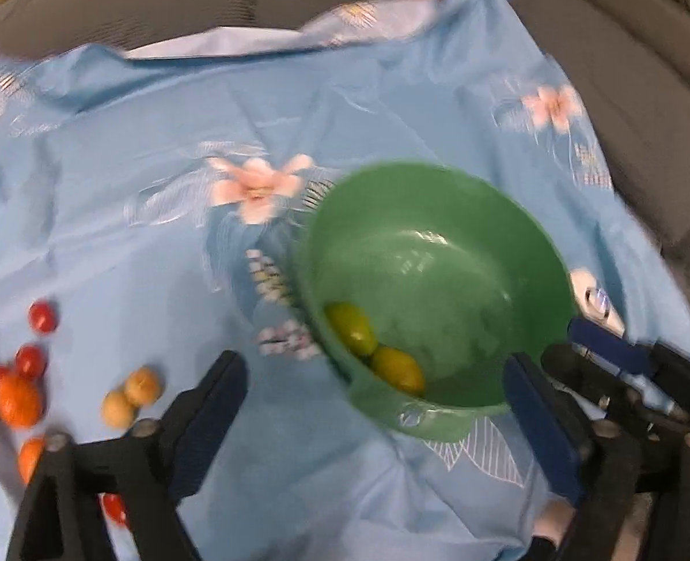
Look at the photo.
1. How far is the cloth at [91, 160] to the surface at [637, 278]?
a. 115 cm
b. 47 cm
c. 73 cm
c
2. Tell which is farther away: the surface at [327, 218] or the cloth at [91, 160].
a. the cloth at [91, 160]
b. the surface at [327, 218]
a
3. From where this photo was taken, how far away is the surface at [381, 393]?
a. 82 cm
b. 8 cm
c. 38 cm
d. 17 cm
d
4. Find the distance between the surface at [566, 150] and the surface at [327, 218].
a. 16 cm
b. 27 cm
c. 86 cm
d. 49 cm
d
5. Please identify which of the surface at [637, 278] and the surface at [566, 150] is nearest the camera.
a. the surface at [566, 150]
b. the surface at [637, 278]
b
